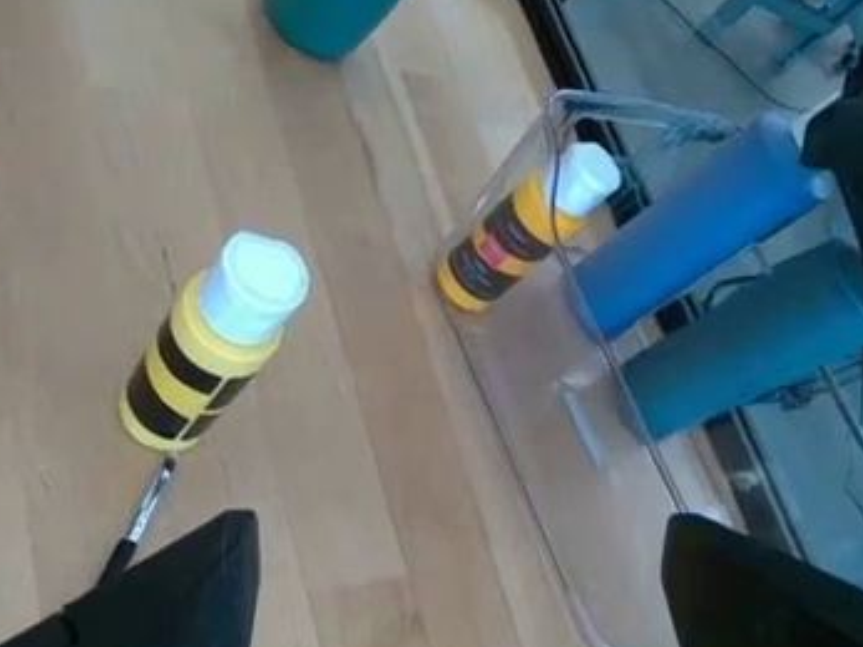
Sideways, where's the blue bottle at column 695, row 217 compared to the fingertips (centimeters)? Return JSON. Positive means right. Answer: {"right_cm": 13.8}
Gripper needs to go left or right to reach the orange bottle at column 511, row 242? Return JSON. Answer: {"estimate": "right"}
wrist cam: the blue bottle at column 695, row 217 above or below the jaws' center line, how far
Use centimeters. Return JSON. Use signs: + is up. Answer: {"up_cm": 0.4}
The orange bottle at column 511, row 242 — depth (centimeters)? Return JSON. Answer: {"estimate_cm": 37.4}
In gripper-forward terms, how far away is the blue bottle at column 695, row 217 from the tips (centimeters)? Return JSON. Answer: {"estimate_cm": 31.2}
